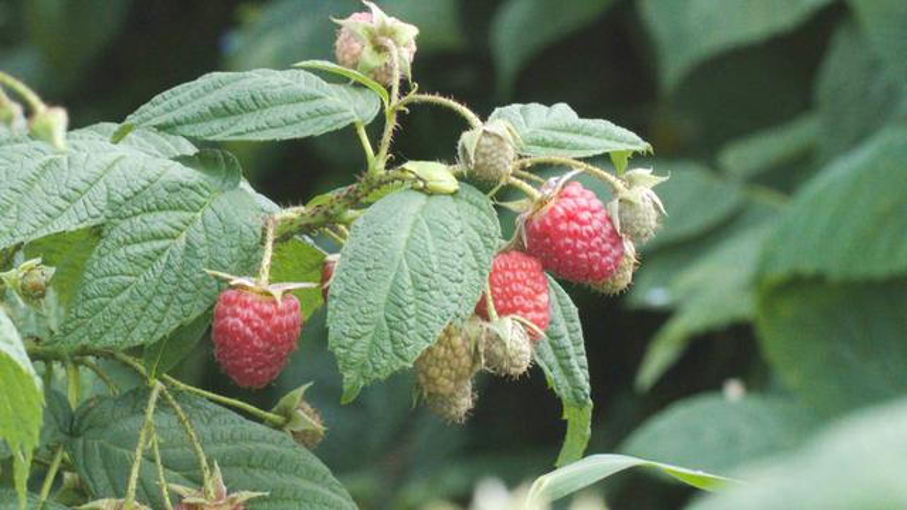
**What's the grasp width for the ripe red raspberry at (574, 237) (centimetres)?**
About 1.9 cm, judging by the image.

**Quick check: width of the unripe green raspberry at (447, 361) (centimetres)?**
I'd put it at 1.4 cm.

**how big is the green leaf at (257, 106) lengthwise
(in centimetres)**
It measures roughly 4.9 cm.

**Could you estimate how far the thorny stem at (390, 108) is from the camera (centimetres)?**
Depth: 44.7 cm.

